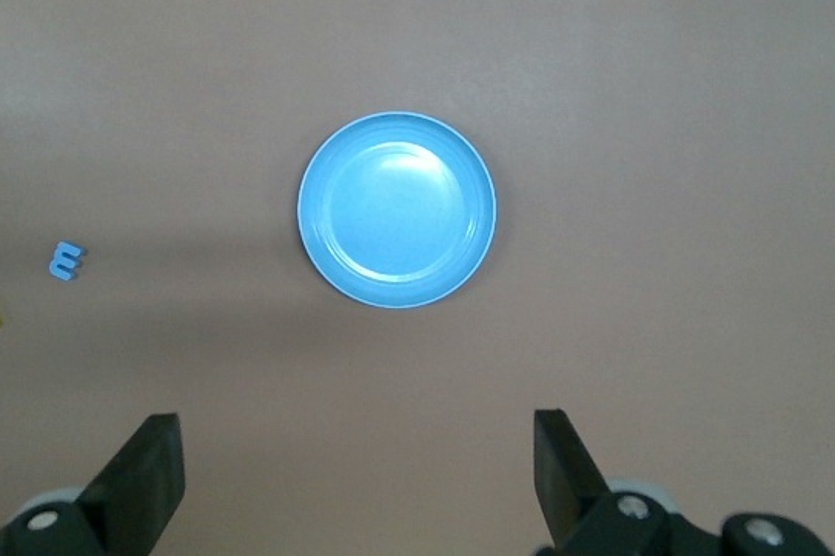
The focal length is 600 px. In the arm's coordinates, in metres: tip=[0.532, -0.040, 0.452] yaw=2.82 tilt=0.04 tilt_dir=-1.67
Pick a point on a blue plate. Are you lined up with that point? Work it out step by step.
Blue plate: pixel (396, 210)
Spot straight below the gripper: (388, 226)
Gap right in the image ≈ 0.008 m
Gap up in the image ≈ 0.016 m
Image right, in the arm's axes = (cos(yaw), sin(yaw)) = (cos(2.82), sin(2.82)) = (-0.949, 0.316)
Image up, in the arm's axes = (-sin(yaw), cos(yaw)) = (-0.316, -0.949)
Move = gap right × image right + gap up × image up = 0.008 × (-0.949, 0.316) + 0.016 × (-0.316, -0.949) = (-0.013, -0.013) m
New position = tip + move = (0.532, -0.040) + (-0.013, -0.013) = (0.519, -0.053) m
Length of the move = √((-0.013)² + (-0.013)²) = 0.018 m
Lined up (within 0.02 m)? 0.018 < 0.02, so yes
